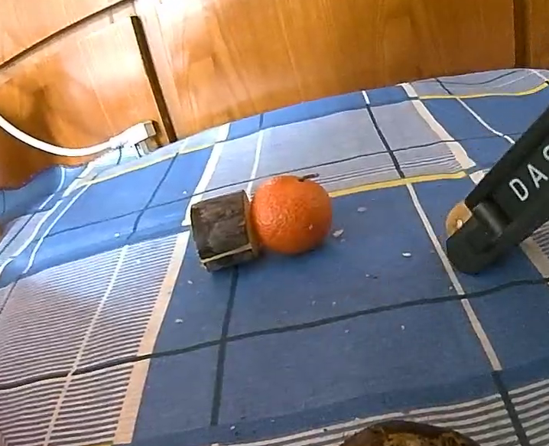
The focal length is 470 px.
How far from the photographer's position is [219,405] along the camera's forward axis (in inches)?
5.98

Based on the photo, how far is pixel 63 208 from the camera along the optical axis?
0.401 m

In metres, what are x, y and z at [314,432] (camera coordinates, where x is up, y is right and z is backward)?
(-0.062, 0.010, -0.130)

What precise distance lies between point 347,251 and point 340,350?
6.6cm

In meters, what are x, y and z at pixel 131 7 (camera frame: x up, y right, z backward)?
(0.231, -0.161, -0.445)

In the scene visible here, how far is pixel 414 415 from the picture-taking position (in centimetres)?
12.6

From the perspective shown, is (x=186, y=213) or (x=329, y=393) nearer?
(x=329, y=393)

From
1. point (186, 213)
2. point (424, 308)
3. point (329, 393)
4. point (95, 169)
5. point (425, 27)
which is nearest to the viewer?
point (329, 393)

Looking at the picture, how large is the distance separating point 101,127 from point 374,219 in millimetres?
378

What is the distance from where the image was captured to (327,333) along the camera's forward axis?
169 millimetres

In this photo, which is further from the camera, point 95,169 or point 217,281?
point 95,169

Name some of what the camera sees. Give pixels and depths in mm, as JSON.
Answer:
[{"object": "blue checked cloth", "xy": [328, 333], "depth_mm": 169}, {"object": "orange", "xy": [291, 213], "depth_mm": 209}]

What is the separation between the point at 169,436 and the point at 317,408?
0.173 ft

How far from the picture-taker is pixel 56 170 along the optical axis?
20.41 inches

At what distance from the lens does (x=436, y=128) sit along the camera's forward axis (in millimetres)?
327

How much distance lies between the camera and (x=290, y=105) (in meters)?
0.491

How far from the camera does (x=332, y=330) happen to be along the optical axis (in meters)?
0.170

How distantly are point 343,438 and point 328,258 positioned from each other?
10.0 cm
